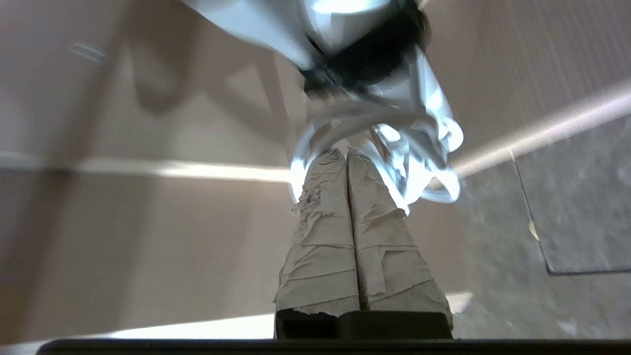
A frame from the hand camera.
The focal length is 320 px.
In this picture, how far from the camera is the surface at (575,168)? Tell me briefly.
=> 23.8 cm or so.
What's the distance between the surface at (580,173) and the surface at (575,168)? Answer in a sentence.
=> I get 0.5 cm.
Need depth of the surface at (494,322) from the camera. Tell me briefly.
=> Roughly 29.3 cm.
